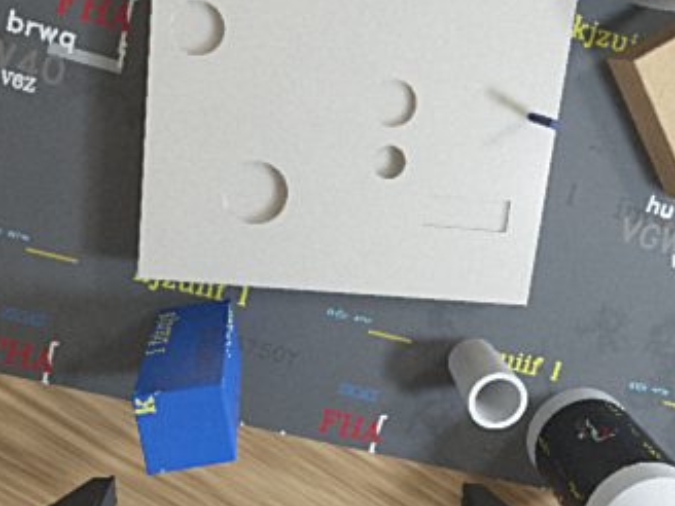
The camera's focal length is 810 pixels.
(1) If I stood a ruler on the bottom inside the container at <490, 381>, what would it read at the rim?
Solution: 0.053 m
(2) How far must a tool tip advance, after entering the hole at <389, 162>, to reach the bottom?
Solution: 0.010 m
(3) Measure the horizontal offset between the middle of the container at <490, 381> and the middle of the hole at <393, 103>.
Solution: 0.173 m
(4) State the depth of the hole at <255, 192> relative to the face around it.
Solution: 0.009 m
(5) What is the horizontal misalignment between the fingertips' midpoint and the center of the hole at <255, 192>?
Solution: 0.009 m
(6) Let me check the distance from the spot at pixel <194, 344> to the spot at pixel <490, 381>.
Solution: 0.189 m
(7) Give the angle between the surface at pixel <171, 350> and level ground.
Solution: 90°
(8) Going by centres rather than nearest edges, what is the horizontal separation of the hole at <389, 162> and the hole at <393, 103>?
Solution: 0.031 m
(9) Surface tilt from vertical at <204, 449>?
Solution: 90°
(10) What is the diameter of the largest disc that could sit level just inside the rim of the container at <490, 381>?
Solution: 0.027 m
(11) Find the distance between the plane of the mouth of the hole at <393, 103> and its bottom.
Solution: 0.006 m
